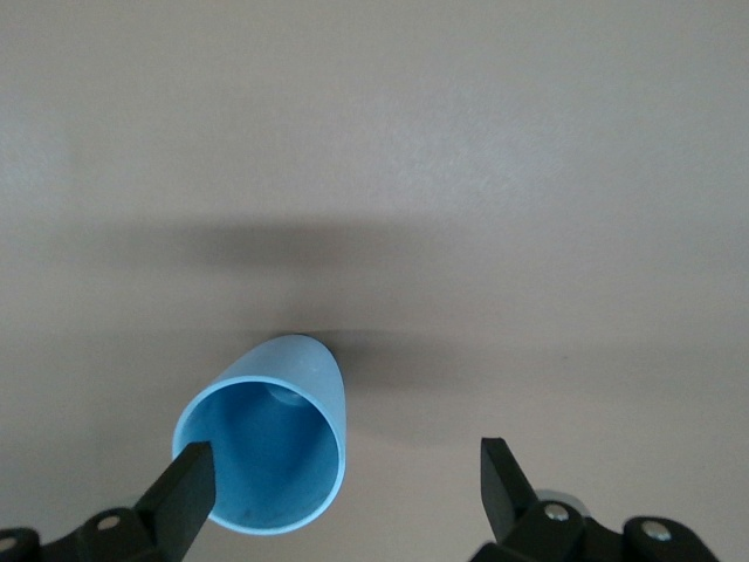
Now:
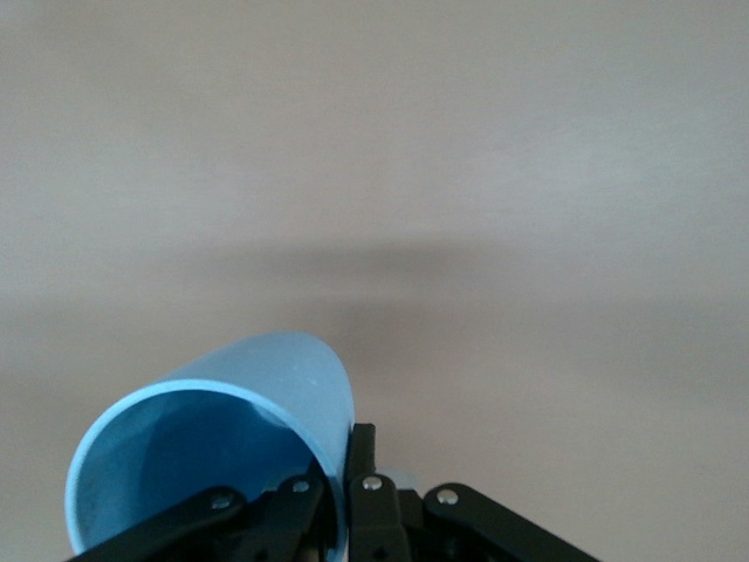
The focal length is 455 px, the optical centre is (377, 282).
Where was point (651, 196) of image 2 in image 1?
[400, 137]
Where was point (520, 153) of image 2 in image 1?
[233, 70]
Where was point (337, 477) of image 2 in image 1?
on the gripper
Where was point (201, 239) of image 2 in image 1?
out of view
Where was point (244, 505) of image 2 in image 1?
on the gripper
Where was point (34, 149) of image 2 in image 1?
out of view
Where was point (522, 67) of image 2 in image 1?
out of view
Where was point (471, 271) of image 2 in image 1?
[179, 234]
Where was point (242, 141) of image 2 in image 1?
out of view
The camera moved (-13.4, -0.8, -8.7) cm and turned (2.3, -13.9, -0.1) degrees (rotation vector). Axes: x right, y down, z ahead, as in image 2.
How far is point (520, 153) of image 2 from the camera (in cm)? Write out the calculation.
Same point in image 1: (233, 70)
Lens distortion: small
With the camera's turn undone = (233, 70) rotated by (-2.3, 13.9, 0.1) degrees = (350, 100)
Parallax in x = 350 - 520 = -170 px
Pixels from centre = 350 - 377 = -27 px
Depth = (focal length * move right - pixels from centre * move ahead) / parallax = (455 * (-13.4) - (-27) * (-8.7)) / (-170) = (-6097 - 234.9) / (-170) = -6331.9 / (-170) = 37.2 cm
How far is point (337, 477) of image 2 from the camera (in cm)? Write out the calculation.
Same point in image 1: it moves with the camera, so can't triangulate
Depth ~ 12.4 cm
